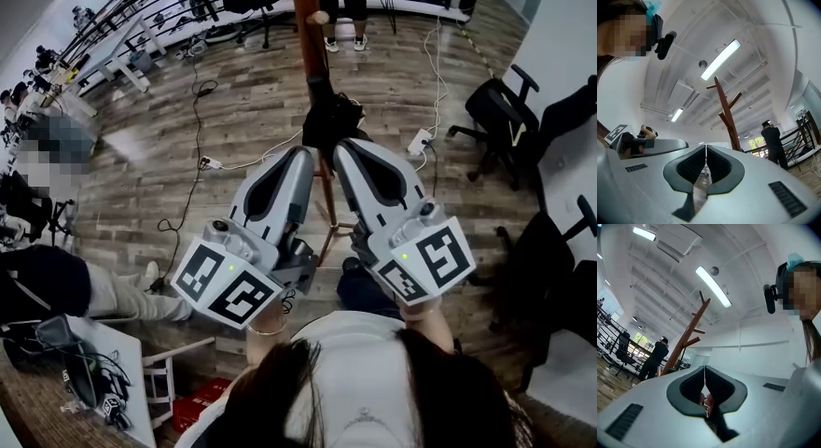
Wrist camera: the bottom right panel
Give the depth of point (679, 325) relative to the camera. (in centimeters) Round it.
about 388 centimeters
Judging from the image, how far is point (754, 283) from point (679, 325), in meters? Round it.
about 4.08 meters
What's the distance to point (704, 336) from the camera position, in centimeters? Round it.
about 306 centimeters
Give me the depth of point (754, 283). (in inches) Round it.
about 49 inches
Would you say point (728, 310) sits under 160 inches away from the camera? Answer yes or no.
yes
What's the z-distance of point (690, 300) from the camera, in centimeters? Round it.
about 231 centimeters
